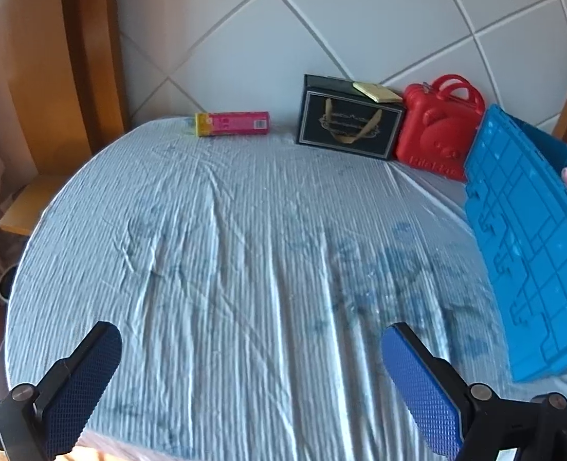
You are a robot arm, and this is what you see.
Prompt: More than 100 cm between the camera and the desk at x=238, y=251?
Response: No.

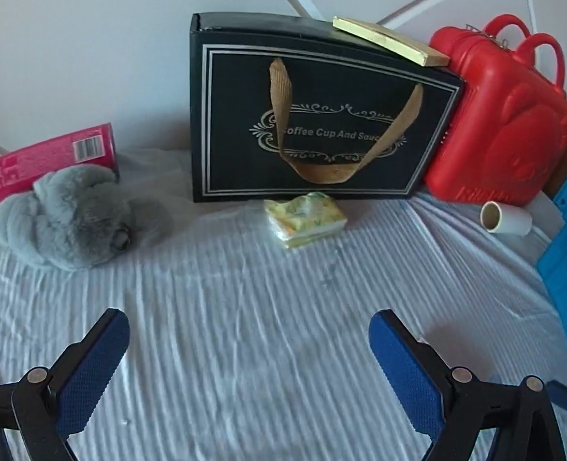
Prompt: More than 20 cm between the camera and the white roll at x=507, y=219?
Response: Yes.

